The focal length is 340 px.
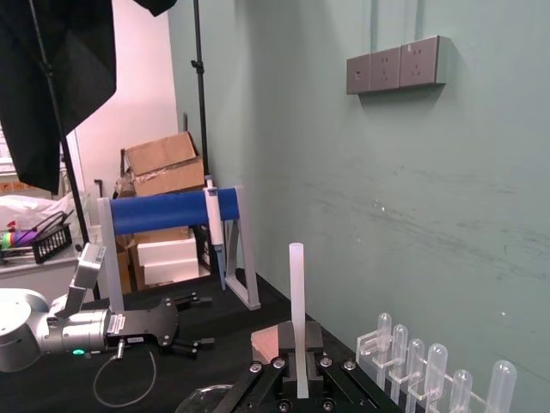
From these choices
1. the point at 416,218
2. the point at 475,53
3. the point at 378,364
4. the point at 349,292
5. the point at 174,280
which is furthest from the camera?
the point at 174,280

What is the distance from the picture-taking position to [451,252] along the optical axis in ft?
2.345

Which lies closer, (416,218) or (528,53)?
(528,53)

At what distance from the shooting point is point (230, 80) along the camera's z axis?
161.4cm

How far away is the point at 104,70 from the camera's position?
1.177 metres

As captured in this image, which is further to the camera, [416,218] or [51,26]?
[51,26]

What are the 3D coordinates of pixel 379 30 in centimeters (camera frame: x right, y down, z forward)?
(24.3, -43.7, 80.8)

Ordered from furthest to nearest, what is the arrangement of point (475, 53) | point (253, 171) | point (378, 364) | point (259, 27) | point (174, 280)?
point (174, 280) → point (253, 171) → point (259, 27) → point (475, 53) → point (378, 364)

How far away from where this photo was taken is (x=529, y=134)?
0.561 metres

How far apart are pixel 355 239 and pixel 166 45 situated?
2243 mm

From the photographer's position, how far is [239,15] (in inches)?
56.92

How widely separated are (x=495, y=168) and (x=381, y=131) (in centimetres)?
29.2

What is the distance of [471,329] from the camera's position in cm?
69.6

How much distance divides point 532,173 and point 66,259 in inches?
54.25

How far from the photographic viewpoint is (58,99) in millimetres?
1121

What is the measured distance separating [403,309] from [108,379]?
66.9cm

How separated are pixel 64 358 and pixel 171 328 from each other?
11.11 inches

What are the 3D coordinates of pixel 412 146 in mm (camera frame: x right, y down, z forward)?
(306, -148, 767)

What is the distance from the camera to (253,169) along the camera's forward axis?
5.001 feet

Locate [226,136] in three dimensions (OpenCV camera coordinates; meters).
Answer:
(-0.269, -0.392, 1.756)

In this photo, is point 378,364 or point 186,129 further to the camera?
point 186,129

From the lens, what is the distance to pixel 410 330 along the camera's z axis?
843 millimetres

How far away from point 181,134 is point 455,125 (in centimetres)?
147.0
